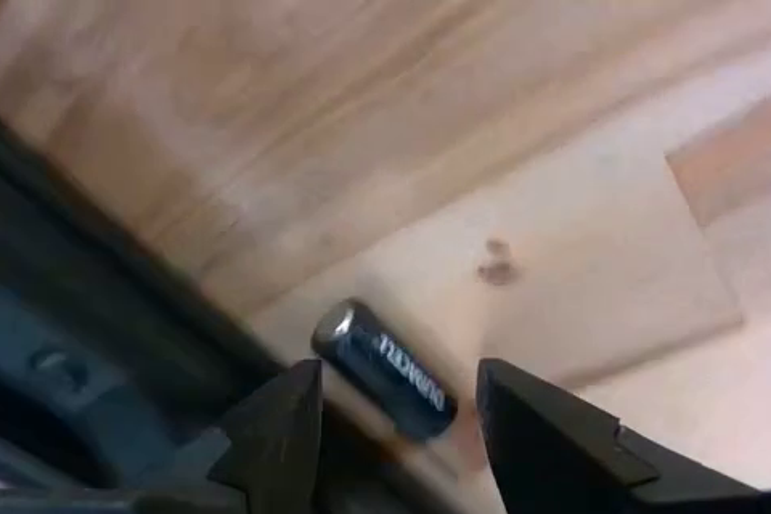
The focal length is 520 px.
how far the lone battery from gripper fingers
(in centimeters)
0.6 cm

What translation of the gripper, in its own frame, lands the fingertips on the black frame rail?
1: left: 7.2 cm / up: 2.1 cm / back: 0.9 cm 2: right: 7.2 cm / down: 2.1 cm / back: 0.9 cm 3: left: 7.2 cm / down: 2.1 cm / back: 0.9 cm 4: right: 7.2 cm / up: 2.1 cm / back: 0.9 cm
1

